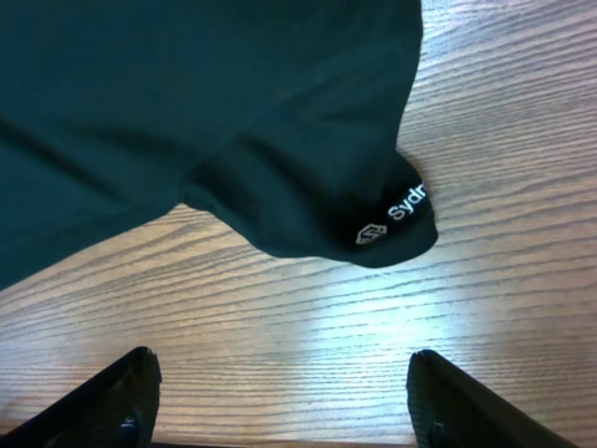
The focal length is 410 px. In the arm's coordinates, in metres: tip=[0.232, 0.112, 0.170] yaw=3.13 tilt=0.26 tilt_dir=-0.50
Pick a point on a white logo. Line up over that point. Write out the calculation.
White logo: pixel (393, 214)
Spot straight below the gripper: (345, 197)
Offset right in the image ≈ 0.029 m
Offset up in the image ≈ -0.006 m
Image right, in the arm's axes = (cos(yaw), sin(yaw)) = (cos(3.13), sin(3.13)) = (-1.000, 0.012)
Image up, in the arm's axes = (-sin(yaw), cos(yaw)) = (-0.012, -1.000)
Move = offset right × image right + offset up × image up = 0.029 × (-1.000, 0.012) + (-0.006) × (-0.012, -1.000) = (-0.029, 0.006) m
Target = tip + move = (0.232, 0.112) + (-0.029, 0.006) = (0.203, 0.118) m
Length of the move = √((-0.029)² + 0.006²) = 0.030 m
Lined up to begin with (within 0.02 m)? 0.030 ≥ 0.02, so no
